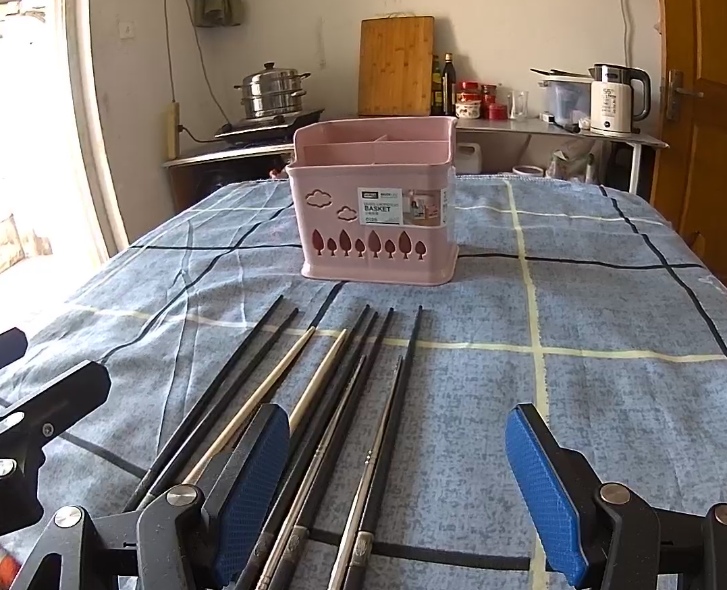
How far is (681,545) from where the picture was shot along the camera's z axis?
2.04 inches

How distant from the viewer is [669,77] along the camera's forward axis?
3.173ft

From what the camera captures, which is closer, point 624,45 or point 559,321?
point 559,321

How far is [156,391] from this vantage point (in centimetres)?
26.9

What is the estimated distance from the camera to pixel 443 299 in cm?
34.0

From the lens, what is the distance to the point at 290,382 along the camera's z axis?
268mm

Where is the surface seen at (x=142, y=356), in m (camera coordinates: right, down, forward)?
(-0.182, 0.048, 0.303)

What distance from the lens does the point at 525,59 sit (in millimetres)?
1384

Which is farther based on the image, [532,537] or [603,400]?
[603,400]

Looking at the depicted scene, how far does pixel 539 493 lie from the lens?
0.268 feet

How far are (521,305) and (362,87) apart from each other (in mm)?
1537

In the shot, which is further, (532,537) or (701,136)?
(701,136)

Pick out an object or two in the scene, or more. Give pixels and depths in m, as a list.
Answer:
- table (634, 395): 0.215 m

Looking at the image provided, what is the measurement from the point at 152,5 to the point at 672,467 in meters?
1.898

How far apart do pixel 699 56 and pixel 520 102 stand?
73.8 centimetres

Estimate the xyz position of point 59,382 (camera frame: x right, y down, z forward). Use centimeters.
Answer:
(-11.2, 3.1, 12.0)

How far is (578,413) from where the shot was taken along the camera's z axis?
21.2cm

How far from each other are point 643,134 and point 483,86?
66.4 cm
